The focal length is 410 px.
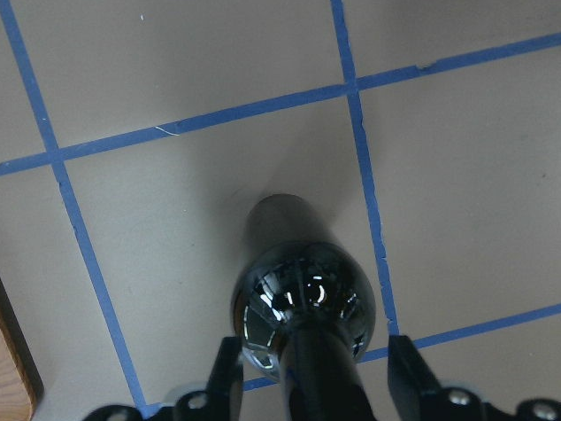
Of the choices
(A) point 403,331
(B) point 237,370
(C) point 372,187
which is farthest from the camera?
(A) point 403,331

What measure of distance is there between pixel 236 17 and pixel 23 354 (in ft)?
1.10

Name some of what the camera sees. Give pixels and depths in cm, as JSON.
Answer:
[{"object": "bottle", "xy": [302, 298], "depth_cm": 18.0}]

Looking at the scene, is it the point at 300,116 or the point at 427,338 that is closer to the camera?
the point at 300,116

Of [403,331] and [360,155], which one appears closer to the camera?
[360,155]

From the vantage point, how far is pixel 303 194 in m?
0.34

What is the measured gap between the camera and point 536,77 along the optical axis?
1.088ft

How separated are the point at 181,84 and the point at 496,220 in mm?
289

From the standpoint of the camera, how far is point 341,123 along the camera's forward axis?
330 millimetres

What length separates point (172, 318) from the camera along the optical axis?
360mm

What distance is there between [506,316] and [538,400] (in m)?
0.31

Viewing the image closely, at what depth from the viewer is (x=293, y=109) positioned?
326 millimetres

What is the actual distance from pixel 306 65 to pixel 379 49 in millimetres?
58

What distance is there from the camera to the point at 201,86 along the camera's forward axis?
12.52 inches

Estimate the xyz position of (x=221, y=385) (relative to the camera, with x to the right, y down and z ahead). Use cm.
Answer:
(-1.7, 5.2, 12.1)

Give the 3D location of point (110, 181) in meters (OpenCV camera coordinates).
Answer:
(-0.137, -0.024, 0.330)

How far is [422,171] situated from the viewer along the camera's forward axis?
34.3cm

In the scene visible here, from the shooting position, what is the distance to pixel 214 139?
32.8 cm
